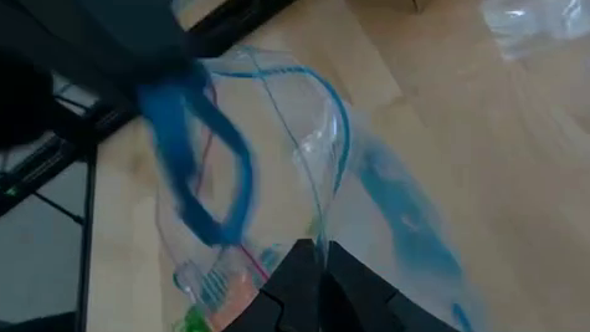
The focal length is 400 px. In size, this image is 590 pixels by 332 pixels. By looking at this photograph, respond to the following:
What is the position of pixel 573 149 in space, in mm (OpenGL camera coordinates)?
(185, 10, -277)

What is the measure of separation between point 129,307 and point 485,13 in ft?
1.465

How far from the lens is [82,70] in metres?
0.073

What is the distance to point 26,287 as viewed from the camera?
1733 millimetres

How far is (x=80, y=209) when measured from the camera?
55.4 cm

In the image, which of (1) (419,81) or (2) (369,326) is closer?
(2) (369,326)

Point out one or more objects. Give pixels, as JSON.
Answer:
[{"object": "clear plastic bag", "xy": [285, 202]}]

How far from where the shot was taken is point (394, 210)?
319 mm

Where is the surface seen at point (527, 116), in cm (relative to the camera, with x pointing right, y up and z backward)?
(16.9, 3.6, -30.4)

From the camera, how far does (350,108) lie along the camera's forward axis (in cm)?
39.2

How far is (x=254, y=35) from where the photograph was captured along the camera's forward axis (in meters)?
0.536

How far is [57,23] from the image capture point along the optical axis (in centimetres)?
6.8

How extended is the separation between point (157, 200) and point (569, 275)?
40.4 centimetres

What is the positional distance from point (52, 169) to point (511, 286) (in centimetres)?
66.2

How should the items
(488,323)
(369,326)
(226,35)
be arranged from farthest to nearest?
(226,35), (488,323), (369,326)

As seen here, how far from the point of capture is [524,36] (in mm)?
336

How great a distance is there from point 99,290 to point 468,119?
42.5 centimetres

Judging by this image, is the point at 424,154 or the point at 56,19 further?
the point at 424,154
